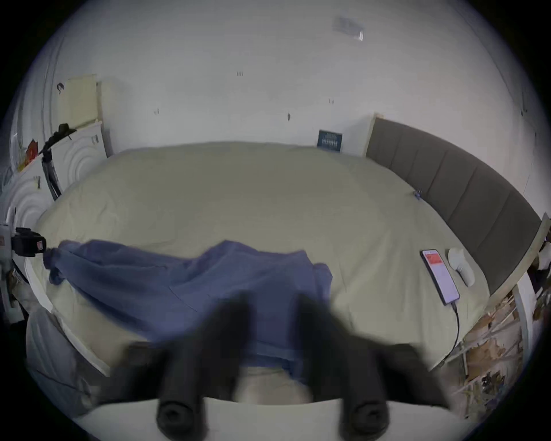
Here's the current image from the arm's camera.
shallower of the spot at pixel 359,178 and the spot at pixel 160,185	the spot at pixel 160,185
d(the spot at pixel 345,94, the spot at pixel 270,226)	1.095 m
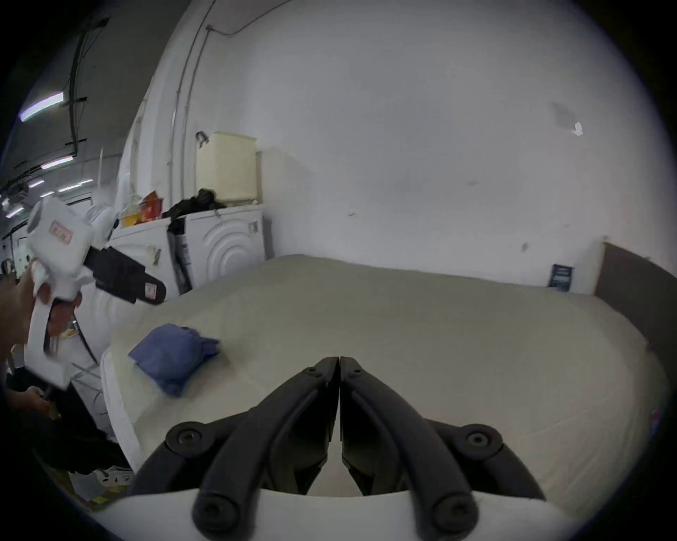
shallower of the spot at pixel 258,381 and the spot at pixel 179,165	the spot at pixel 258,381
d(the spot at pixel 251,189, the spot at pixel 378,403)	1.444 m
